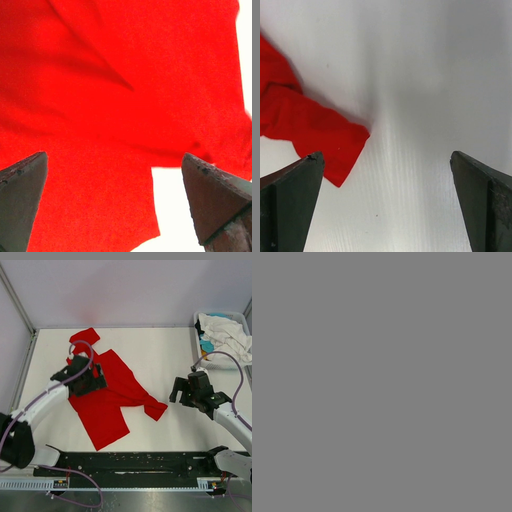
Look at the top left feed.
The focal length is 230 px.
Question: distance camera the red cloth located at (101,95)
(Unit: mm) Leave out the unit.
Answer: 237

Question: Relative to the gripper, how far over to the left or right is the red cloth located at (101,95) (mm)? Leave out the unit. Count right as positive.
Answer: -12

